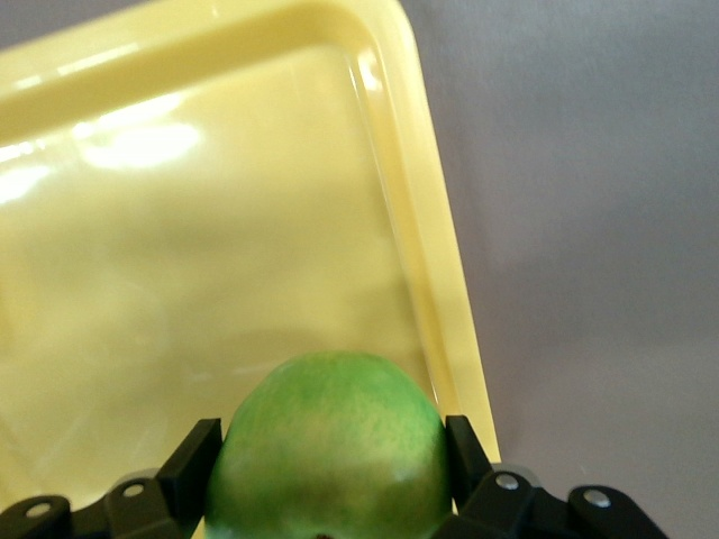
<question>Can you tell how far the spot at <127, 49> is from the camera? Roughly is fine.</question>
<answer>15 cm.</answer>
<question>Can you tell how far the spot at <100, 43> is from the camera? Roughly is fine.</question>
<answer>15 cm.</answer>
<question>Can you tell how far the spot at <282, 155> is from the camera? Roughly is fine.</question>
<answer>19 cm.</answer>
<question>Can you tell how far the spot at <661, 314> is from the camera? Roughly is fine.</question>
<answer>21 cm.</answer>
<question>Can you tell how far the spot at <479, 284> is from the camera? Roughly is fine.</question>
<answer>21 cm.</answer>
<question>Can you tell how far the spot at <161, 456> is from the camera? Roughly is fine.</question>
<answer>25 cm.</answer>
